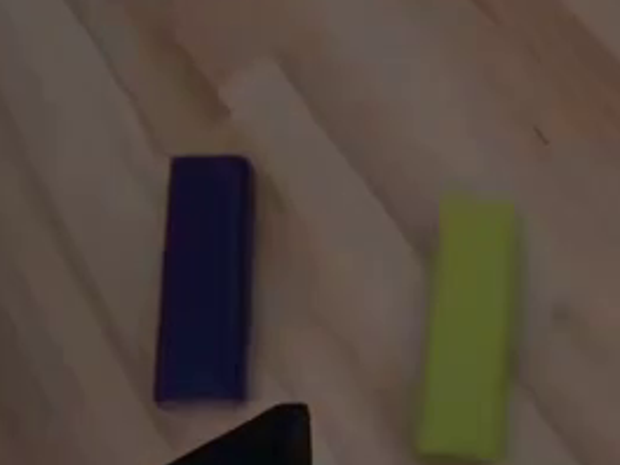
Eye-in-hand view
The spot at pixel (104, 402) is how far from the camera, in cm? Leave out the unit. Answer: 23.4
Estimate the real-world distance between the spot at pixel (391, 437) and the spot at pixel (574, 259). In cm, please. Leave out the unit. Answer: 7.7
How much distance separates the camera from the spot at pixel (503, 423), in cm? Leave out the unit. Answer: 20.2
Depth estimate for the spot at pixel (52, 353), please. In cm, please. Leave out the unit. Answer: 24.2
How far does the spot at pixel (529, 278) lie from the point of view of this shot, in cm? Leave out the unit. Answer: 22.4
